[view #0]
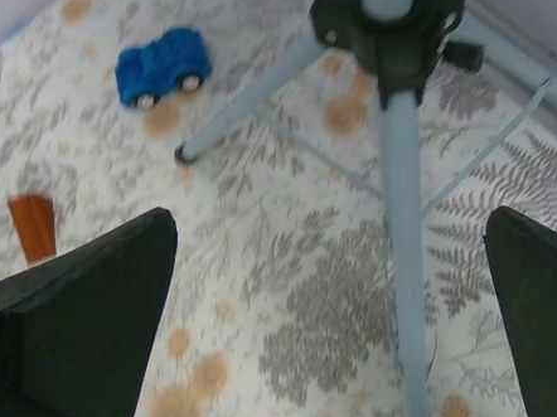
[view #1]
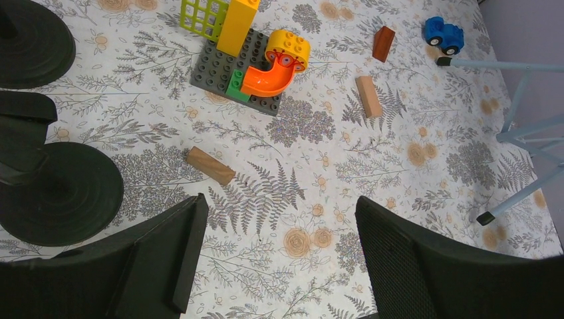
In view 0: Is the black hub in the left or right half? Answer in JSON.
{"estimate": "right"}
